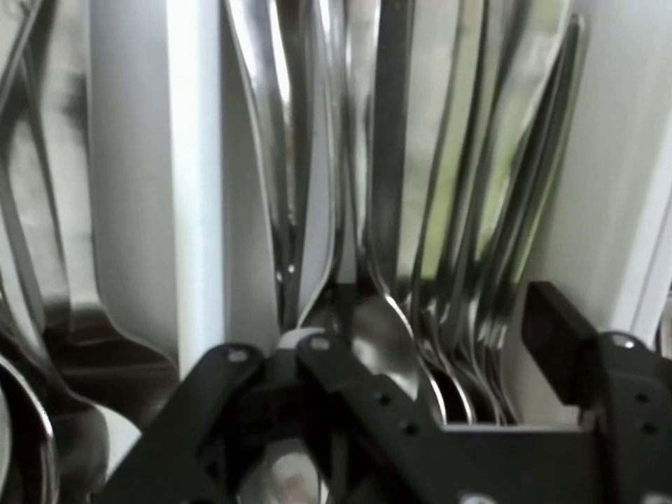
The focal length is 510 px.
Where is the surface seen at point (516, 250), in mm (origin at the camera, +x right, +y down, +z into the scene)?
(60, -1, 169)

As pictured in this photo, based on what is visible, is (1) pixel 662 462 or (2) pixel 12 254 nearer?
(1) pixel 662 462

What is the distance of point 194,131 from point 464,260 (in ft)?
0.314

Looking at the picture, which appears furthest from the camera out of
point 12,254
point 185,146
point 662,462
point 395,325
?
point 395,325

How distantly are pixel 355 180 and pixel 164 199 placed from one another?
0.187ft

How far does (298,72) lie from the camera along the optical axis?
145mm

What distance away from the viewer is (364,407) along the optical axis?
3.60 inches

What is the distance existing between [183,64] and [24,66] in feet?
0.152

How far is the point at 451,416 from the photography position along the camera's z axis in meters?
0.179

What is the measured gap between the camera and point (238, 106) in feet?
0.474

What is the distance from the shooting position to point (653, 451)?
0.079 m

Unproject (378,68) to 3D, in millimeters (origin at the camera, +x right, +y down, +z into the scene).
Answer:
(12, -53, 148)

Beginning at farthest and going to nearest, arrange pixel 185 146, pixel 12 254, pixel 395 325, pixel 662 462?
pixel 395 325 → pixel 12 254 → pixel 185 146 → pixel 662 462

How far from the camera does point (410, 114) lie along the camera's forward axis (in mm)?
152

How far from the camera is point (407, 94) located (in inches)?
5.92

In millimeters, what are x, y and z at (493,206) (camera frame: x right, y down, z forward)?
(50, -15, 163)

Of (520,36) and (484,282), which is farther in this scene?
(484,282)

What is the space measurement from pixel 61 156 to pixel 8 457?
0.279ft

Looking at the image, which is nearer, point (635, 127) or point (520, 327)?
point (635, 127)

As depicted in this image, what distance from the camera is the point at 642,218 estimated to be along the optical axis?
136mm

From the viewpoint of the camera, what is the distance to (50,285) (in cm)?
14.5

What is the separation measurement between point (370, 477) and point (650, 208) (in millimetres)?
104

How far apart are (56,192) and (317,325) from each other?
3.29 inches
